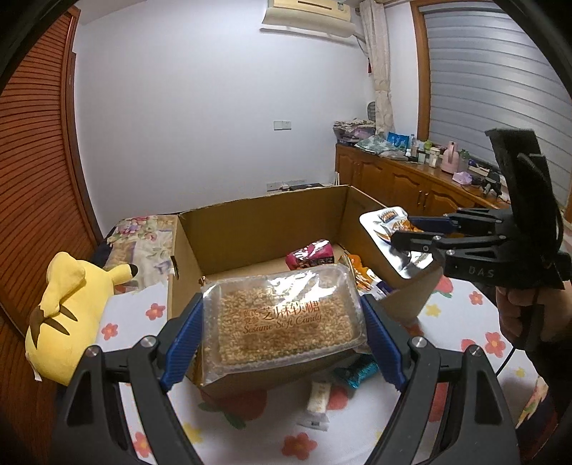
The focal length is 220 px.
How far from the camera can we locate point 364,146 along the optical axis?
171.3cm

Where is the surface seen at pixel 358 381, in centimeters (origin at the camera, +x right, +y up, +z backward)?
(8.1, -15.9, -19.5)

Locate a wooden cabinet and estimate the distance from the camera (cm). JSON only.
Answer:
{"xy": [400, 181], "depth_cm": 143.8}

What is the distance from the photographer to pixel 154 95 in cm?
130.6

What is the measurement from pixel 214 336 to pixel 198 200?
204.6 centimetres

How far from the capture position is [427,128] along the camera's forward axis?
1.447 meters

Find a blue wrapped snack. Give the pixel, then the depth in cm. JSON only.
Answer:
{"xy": [357, 372], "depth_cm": 20.2}

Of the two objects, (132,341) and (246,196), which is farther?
(246,196)

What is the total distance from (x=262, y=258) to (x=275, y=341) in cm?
30.2

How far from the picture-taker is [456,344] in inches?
8.71

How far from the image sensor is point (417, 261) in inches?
6.90

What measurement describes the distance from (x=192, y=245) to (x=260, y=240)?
116 mm

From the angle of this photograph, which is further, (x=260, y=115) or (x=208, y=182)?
(x=208, y=182)

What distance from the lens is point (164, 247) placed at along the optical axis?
0.941 m

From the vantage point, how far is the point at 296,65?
1.575 meters

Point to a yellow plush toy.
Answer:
(67,307)

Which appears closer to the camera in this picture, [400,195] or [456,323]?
[456,323]

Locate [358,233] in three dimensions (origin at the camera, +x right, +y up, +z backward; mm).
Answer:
(131, 7, -376)

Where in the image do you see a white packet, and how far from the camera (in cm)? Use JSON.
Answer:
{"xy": [318, 404], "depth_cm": 17.8}

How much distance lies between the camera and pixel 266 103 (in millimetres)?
1700

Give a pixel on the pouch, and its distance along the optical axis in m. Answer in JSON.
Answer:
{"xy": [390, 224], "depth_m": 0.201}

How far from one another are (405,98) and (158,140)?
2.234m

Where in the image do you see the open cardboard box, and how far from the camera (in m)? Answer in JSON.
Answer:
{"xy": [258, 221], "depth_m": 0.356}
